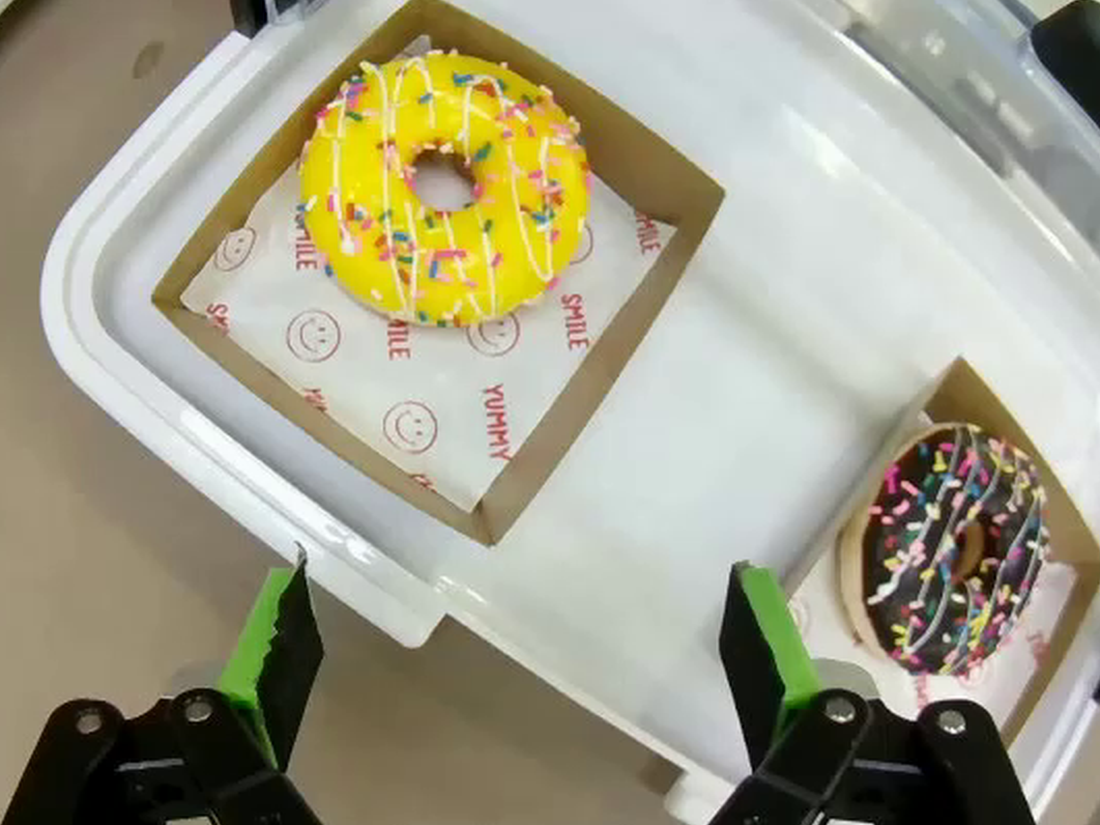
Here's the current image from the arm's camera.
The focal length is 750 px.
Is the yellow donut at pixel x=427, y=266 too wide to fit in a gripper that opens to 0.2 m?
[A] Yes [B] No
B
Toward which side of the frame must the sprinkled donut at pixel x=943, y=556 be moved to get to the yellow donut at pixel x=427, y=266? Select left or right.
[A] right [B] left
B
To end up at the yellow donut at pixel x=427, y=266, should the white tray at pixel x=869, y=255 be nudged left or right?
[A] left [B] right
A
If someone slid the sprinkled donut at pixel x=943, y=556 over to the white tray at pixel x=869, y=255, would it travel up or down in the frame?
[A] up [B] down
A
